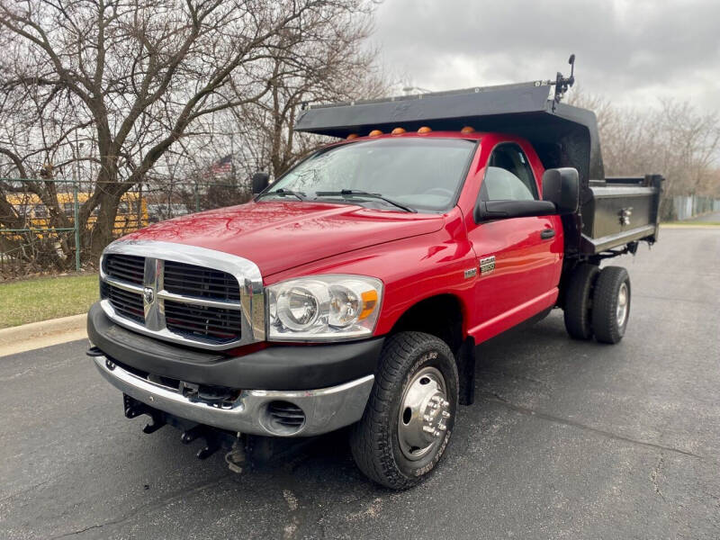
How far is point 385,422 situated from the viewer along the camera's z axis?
102 inches

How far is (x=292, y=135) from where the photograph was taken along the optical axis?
14.2 m

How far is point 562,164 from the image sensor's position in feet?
16.5

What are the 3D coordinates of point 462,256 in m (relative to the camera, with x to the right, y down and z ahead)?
(0.58, -0.08, 3.12)

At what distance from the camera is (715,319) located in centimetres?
664

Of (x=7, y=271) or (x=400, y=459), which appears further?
(x=7, y=271)

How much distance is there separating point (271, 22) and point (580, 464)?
11938 millimetres

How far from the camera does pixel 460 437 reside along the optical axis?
11.3ft

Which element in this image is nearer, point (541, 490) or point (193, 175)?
point (541, 490)

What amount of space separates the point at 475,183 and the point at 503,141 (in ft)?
2.41

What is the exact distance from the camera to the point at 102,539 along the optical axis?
7.96 ft

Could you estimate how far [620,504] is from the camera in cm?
272

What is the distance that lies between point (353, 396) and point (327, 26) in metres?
12.5

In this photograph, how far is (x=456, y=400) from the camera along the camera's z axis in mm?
3092

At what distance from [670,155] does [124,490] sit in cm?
5825

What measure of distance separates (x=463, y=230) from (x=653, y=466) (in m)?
1.72

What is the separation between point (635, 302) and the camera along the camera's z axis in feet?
25.4

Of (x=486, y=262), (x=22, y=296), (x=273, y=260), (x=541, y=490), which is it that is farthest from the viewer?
(x=22, y=296)

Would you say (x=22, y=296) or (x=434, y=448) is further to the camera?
(x=22, y=296)

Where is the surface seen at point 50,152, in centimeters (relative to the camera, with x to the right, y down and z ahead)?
(-598, -227, 1055)

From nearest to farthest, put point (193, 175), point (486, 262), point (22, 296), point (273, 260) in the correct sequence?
point (273, 260) < point (486, 262) < point (22, 296) < point (193, 175)

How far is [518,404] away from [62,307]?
5.49 metres

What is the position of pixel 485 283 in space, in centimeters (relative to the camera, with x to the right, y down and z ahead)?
(78, 8, 337)
